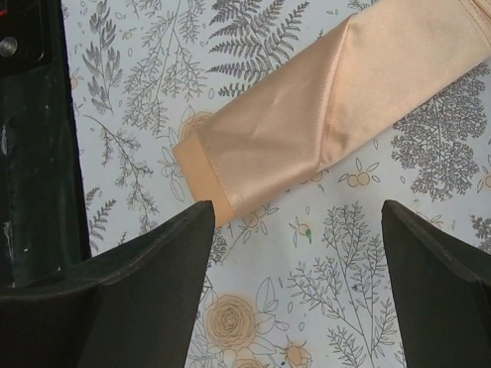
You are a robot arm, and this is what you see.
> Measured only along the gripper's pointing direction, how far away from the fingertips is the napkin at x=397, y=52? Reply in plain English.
Projected onto the approach axis, the distance from the fingertips to the napkin at x=397, y=52 comes to 6.3 in.
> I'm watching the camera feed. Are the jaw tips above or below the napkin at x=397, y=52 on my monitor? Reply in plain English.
In the frame, the jaw tips are below the napkin at x=397, y=52.
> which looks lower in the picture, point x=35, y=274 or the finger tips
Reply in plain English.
In the picture, point x=35, y=274 appears lower than the finger tips.
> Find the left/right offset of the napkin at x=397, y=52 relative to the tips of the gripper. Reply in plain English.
Measured left/right from the fingertips, the napkin at x=397, y=52 sits 2.8 in to the right.
